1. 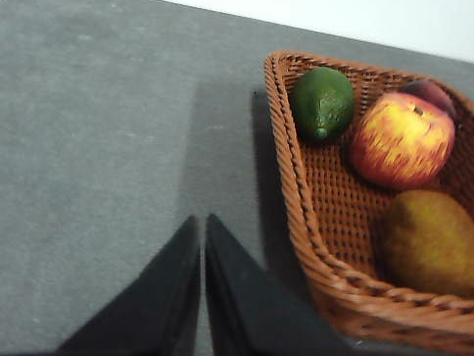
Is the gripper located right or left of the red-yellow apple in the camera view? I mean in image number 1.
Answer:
Left.
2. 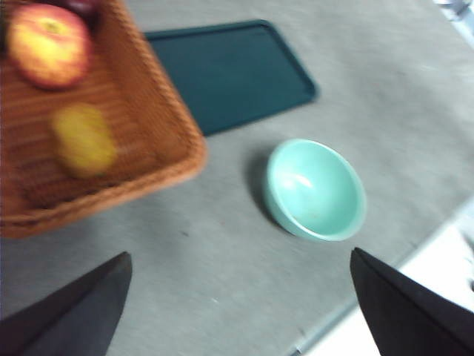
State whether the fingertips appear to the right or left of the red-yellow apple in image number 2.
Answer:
Right.
